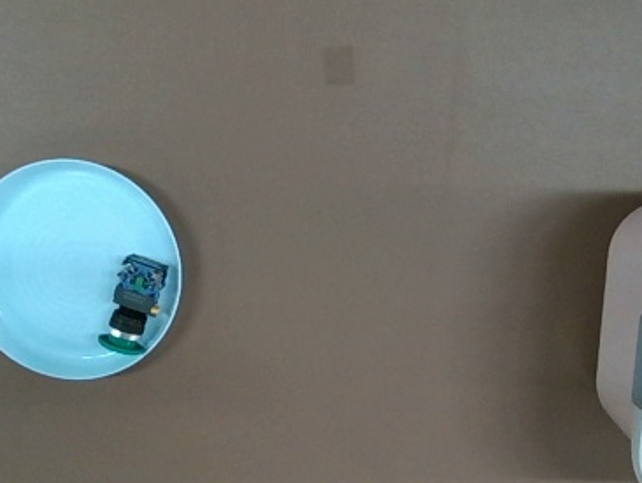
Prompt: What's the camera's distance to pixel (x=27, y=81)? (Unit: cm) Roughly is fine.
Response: 56 centimetres

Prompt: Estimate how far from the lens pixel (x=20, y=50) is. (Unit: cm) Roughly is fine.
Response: 55 centimetres

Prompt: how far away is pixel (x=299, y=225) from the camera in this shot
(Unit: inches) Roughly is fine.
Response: 23 inches

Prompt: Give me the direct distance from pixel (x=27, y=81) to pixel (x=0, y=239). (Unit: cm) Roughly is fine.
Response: 13 centimetres

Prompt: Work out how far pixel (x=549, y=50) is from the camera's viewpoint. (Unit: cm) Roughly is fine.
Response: 56 centimetres

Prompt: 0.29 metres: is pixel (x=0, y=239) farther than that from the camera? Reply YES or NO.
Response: YES

